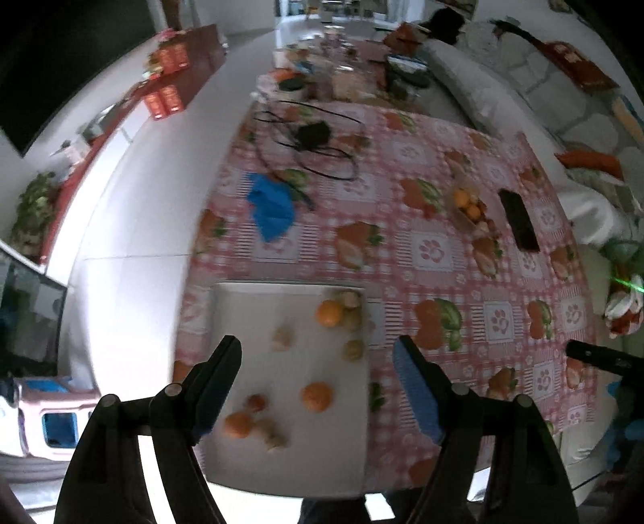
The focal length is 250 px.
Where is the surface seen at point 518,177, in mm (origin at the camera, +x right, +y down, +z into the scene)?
(537, -261, 455)

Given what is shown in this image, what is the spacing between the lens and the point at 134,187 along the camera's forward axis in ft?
3.727

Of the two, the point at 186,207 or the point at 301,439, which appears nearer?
the point at 301,439

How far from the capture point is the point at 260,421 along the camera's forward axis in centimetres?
27.4

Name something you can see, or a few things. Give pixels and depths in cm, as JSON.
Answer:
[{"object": "table", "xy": [402, 258], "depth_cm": 36.9}, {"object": "crumpled blue cloth", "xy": [271, 210], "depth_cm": 38.5}, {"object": "flat white rectangular tray", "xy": [250, 315], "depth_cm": 33.3}, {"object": "flat black phone", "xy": [519, 222], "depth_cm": 39.2}]

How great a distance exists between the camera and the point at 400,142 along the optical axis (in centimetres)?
47.3

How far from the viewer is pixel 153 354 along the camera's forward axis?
815mm

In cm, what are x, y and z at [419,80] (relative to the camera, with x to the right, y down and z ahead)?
(36.4, -68.5, 61.4)

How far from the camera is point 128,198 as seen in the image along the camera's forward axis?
110.4 centimetres

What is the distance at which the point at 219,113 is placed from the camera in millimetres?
1385

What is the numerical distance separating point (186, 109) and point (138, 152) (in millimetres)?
539

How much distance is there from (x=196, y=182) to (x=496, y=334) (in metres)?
1.357

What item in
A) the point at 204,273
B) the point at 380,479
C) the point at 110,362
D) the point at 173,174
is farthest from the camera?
the point at 173,174

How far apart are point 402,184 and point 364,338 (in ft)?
0.970

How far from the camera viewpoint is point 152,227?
3.368 feet

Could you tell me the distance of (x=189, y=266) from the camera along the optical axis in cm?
33.0

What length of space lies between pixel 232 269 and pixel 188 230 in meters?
0.820

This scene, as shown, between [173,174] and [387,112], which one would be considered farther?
[173,174]
